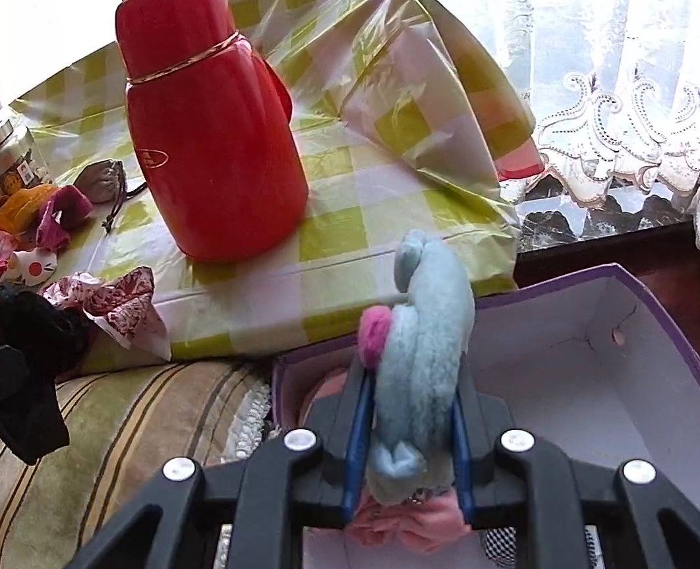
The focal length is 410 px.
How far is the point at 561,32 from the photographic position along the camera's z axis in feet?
2.077

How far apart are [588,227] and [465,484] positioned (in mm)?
1151

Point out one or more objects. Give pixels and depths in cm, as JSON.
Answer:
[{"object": "purple-edged white cardboard box", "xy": [623, 367], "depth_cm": 31.4}, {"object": "pale-blue plush elephant", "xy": [422, 347], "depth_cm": 10.2}]

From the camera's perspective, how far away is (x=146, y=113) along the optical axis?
0.244m

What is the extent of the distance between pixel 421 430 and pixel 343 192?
30.6 cm

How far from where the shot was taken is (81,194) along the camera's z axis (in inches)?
16.73

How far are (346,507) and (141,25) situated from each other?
11.49 inches

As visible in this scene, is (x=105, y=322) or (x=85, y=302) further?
(x=85, y=302)

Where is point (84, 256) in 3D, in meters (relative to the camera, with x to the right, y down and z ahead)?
(-0.312, -0.025, 0.399)

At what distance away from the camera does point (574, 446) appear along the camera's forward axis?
1.019 feet

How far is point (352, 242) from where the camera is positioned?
0.327 meters

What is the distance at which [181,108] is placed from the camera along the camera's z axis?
0.240 m

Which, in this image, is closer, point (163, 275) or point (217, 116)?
point (217, 116)

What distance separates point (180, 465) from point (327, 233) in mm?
278

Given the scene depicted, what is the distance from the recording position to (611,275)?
0.294 metres

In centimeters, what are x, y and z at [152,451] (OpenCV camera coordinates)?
(-11.0, 9.1, 18.9)

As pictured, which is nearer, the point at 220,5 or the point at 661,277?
the point at 220,5

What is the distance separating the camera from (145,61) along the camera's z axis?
22.4 centimetres
